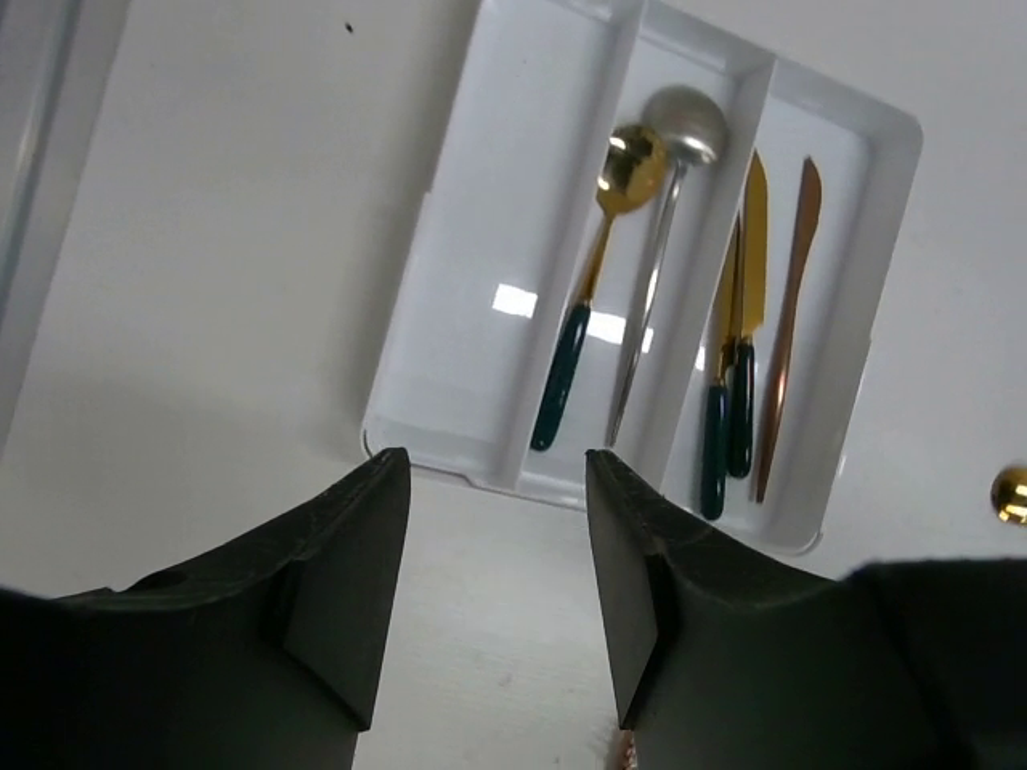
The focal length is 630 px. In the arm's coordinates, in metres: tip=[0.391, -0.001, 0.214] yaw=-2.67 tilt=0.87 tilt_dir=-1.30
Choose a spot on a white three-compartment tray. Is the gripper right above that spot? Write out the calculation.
White three-compartment tray: pixel (557, 71)
Where the gripper would land: (423, 409)
Offset right in the picture ≈ 0.075 m
Offset up in the picture ≈ 0.184 m
Picture right, in the arm's axes = (cos(yaw), sin(yaw)) = (cos(-2.67), sin(-2.67)) = (-0.891, -0.454)
Picture up, in the arm's axes = (-sin(yaw), cos(yaw)) = (0.454, -0.891)
Move = offset right × picture right + offset up × picture up = 0.075 × (-0.891, -0.454) + 0.184 × (0.454, -0.891) = (0.017, -0.198) m
Target = tip + move = (0.391, -0.001) + (0.017, -0.198) = (0.408, -0.199) m
Length of the move = √(0.017² + (-0.198)²) = 0.199 m
Lined up (within 0.02 m)? 0.199 ≥ 0.02, so no
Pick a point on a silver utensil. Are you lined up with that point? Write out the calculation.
Silver utensil: pixel (690, 124)
Where the gripper would land: (423, 409)
Offset right in the picture ≈ 0.148 m
Offset up in the picture ≈ 0.157 m
Picture right, in the arm's axes = (cos(yaw), sin(yaw)) = (cos(-2.67), sin(-2.67)) = (-0.891, -0.454)
Picture up, in the arm's axes = (-sin(yaw), cos(yaw)) = (0.454, -0.891)
Move = offset right × picture right + offset up × picture up = 0.148 × (-0.891, -0.454) + 0.157 × (0.454, -0.891) = (-0.061, -0.207) m
Target = tip + move = (0.391, -0.001) + (-0.061, -0.207) = (0.330, -0.208) m
Length of the move = √((-0.061)² + (-0.207)²) = 0.216 m
Lined up (within 0.02 m)? 0.216 ≥ 0.02, so no
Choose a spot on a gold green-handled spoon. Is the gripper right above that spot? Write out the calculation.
Gold green-handled spoon: pixel (636, 156)
Where the gripper would land: (423, 409)
Offset right in the picture ≈ 0.116 m
Offset up in the picture ≈ 0.138 m
Picture right, in the arm's axes = (cos(yaw), sin(yaw)) = (cos(-2.67), sin(-2.67)) = (-0.891, -0.454)
Picture up, in the arm's axes = (-sin(yaw), cos(yaw)) = (0.454, -0.891)
Move = offset right × picture right + offset up × picture up = 0.116 × (-0.891, -0.454) + 0.138 × (0.454, -0.891) = (-0.041, -0.176) m
Target = tip + move = (0.391, -0.001) + (-0.041, -0.176) = (0.350, -0.177) m
Length of the move = √((-0.041)² + (-0.176)²) = 0.181 m
Lined up (within 0.02 m)? 0.181 ≥ 0.02, so no
